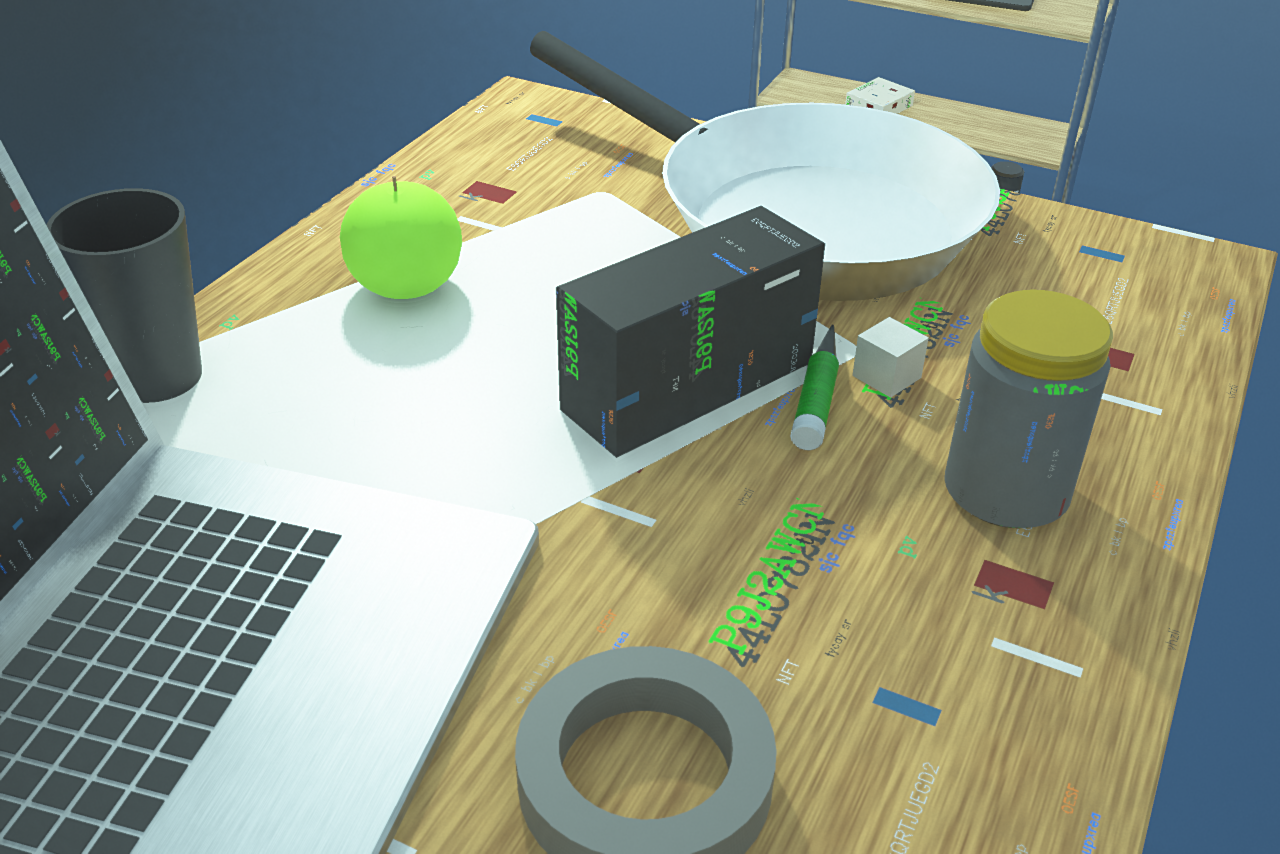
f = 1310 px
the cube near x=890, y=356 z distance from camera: 79.2cm
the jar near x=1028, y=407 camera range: 65.8cm
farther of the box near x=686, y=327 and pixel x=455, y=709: the box near x=686, y=327
